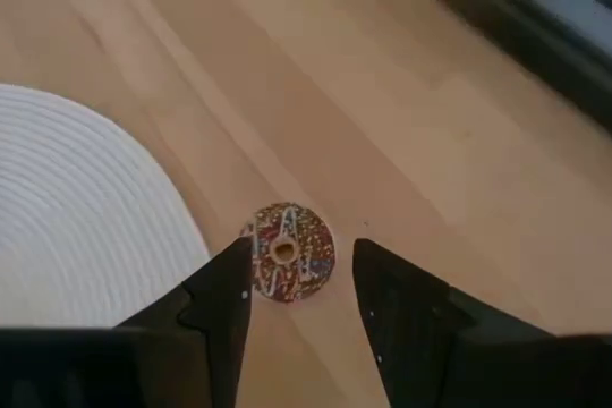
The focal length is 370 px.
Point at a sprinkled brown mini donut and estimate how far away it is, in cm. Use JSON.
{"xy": [289, 266], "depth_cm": 17.4}
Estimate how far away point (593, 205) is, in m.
0.185
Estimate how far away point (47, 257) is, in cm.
19.4
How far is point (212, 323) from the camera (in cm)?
7.1
